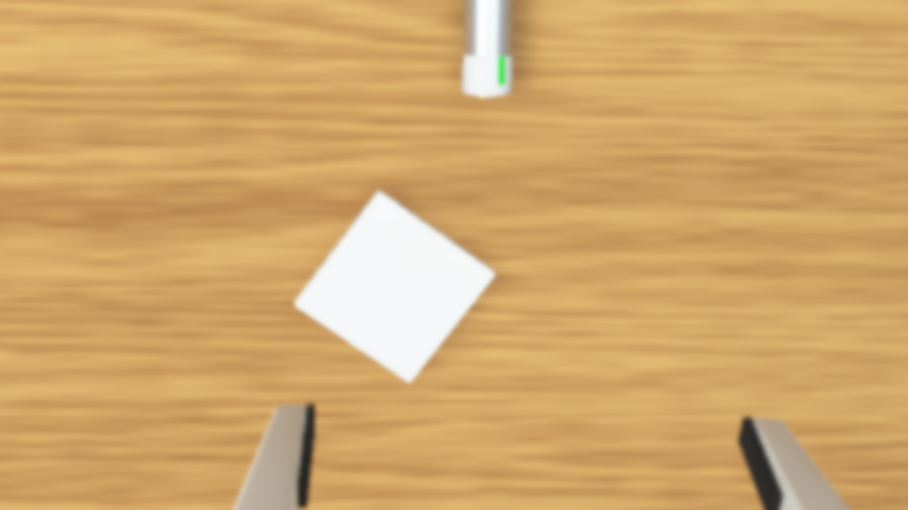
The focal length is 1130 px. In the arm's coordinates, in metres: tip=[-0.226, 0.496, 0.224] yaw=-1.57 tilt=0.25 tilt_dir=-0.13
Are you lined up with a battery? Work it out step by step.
Battery: at (488, 3)
Spot straight below the gripper: (416, 80)
Gap right in the picture ≈ 0.024 m
Gap up in the picture ≈ 0.032 m
Picture right, in the arm's axes = (cos(yaw), sin(yaw)) = (cos(-1.57), sin(-1.57)) = (0.001, -1.000)
Picture up, in the arm's axes = (-sin(yaw), cos(yaw)) = (1.000, 0.001)
Move = gap right * picture right + gap up * picture up = 0.024 * (0.001, -1.000) + 0.032 * (1.000, 0.001) = (0.032, -0.024) m
Goal = tip + move = (-0.226, 0.496) + (0.032, -0.024) = (-0.194, 0.472) m
Length of the move = sqrt(0.032^2 + (-0.024)^2) = 0.040 m
Lined up (within 0.02 m)? 0.040 >= 0.02, so no
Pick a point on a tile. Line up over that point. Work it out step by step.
Tile: at (393, 285)
Spot straight below the gripper: (416, 80)
Gap right in the picture ≈ -0.007 m
Gap up in the picture ≈ -0.082 m
Picture right, in the arm's axes = (cos(yaw), sin(yaw)) = (cos(-1.57), sin(-1.57)) = (0.001, -1.000)
Picture up, in the arm's axes = (-sin(yaw), cos(yaw)) = (1.000, 0.001)
Move = gap right * picture right + gap up * picture up = -0.007 * (0.001, -1.000) + (-0.082) * (1.000, 0.001) = (-0.082, 0.007) m
Goal = tip + move = (-0.226, 0.496) + (-0.082, 0.007) = (-0.308, 0.503) m
Length of the move = sqrt((-0.082)^2 + 0.007^2) = 0.082 m
Lined up before the move (within 0.02 m)? 0.082 >= 0.02, so no
